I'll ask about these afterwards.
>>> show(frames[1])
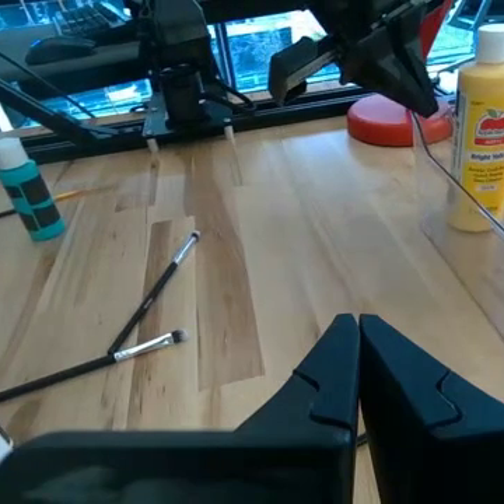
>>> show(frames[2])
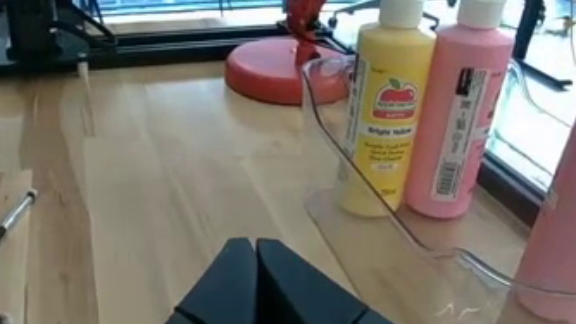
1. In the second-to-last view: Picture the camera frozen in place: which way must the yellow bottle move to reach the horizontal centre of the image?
Left.
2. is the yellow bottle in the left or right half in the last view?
Right.
